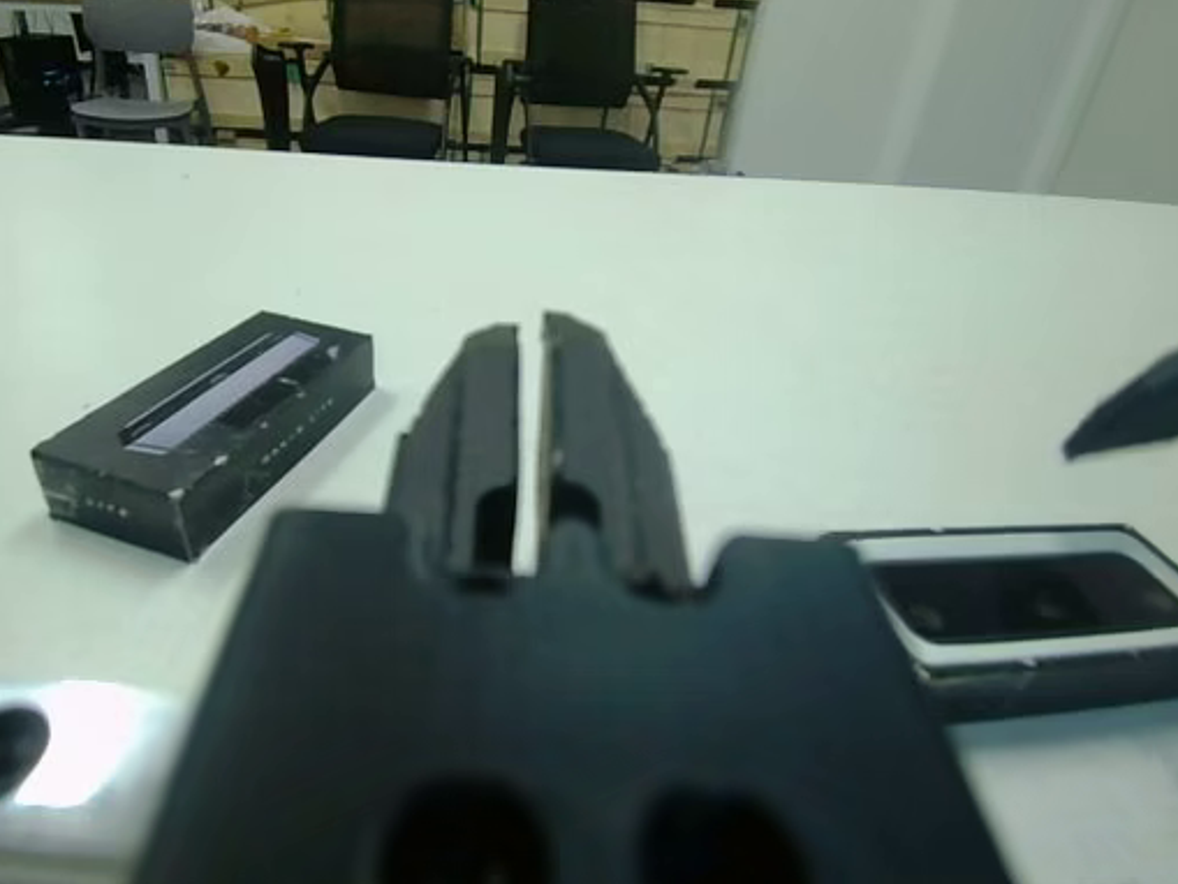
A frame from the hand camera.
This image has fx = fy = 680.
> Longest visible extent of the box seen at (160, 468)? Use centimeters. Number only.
11.7
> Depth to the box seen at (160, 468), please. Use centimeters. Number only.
19.7
